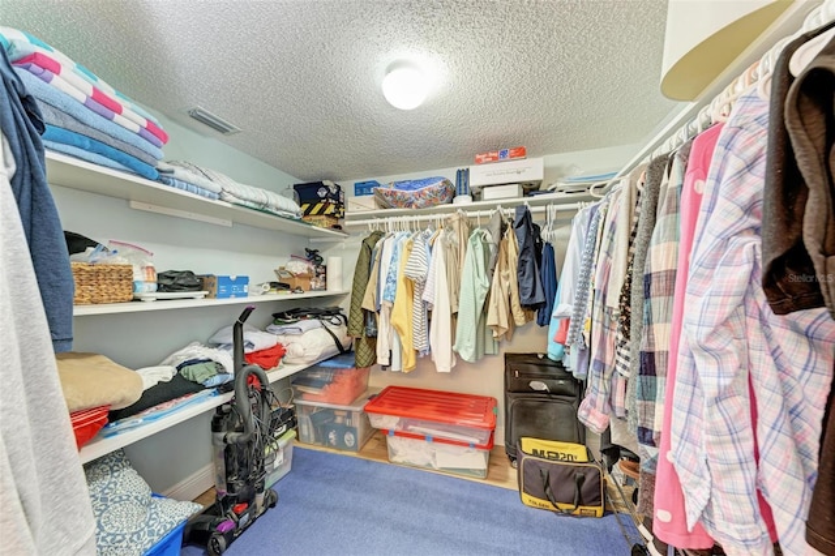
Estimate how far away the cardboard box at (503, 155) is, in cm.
191.8
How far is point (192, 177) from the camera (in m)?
1.38
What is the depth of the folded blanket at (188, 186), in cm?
135.7
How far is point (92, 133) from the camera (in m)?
0.98
